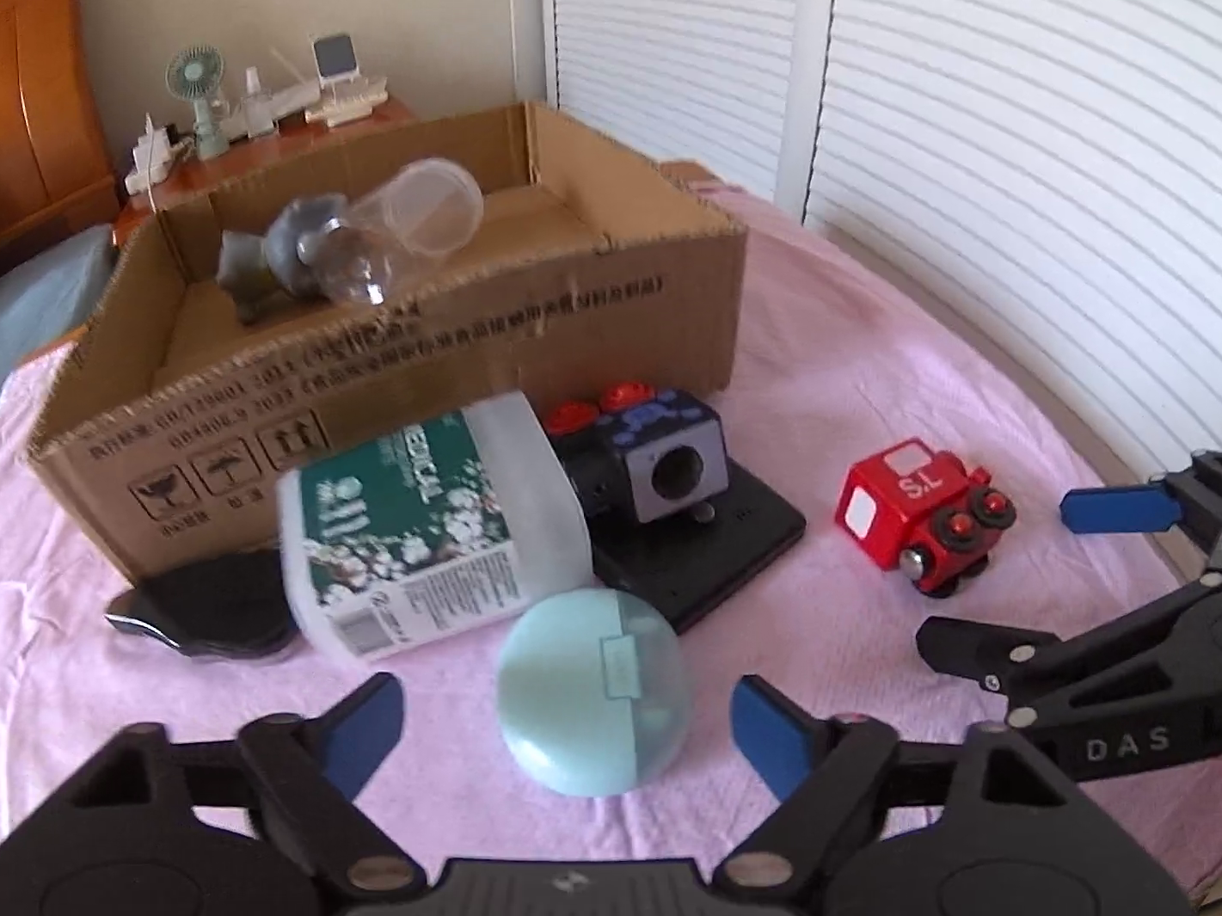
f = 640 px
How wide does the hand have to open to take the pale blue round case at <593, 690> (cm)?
Approximately 5.0 centimeters.
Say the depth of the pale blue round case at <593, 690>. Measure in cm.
The pale blue round case at <593, 690> sits about 15.8 centimeters away.
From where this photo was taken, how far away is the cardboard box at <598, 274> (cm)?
It's about 18.8 centimeters away.
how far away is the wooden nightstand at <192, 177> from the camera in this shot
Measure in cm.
Close to 73.6 centimeters.
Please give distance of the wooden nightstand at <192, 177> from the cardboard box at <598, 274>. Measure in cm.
Roughly 91.8 centimeters.
